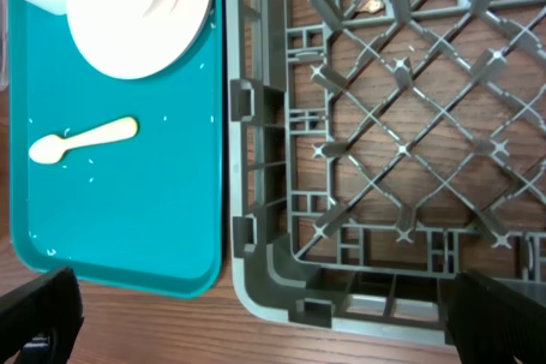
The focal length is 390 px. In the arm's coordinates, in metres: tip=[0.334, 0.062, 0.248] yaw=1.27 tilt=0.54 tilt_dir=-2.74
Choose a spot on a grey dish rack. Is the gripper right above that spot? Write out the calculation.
Grey dish rack: pixel (367, 284)
Going straight down, the gripper lands at: (372, 181)
Error right in the image ≈ -0.002 m
Error up in the image ≈ -0.082 m
Image right, in the arm's axes = (cos(yaw), sin(yaw)) = (cos(1.27), sin(1.27)) = (0.296, 0.955)
Image up, in the arm's axes = (-sin(yaw), cos(yaw)) = (-0.955, 0.296)
Move = error right × image right + error up × image up = -0.002 × (0.296, 0.955) + (-0.082) × (-0.955, 0.296) = (0.078, -0.026) m
New position = tip + move = (0.334, 0.062) + (0.078, -0.026) = (0.412, 0.036) m
Distance to move = √(0.078² + (-0.026)²) = 0.082 m
Lined up (within 0.02 m)? 0.082 ≥ 0.02, so no
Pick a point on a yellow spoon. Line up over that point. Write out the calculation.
Yellow spoon: pixel (49, 148)
Going straight down, the gripper lands at: (372, 181)
Error right in the image ≈ -0.366 m
Error up in the image ≈ 0.023 m
Image right, in the arm's axes = (cos(yaw), sin(yaw)) = (cos(1.27), sin(1.27)) = (0.296, 0.955)
Image up, in the arm's axes = (-sin(yaw), cos(yaw)) = (-0.955, 0.296)
Move = error right × image right + error up × image up = -0.366 × (0.296, 0.955) + 0.023 × (-0.955, 0.296) = (-0.130, -0.343) m
New position = tip + move = (0.334, 0.062) + (-0.130, -0.343) = (0.204, -0.281) m
Distance to move = √((-0.130)² + (-0.343)²) = 0.367 m
Already lined up (within 0.02 m)? 0.367 ≥ 0.02, so no
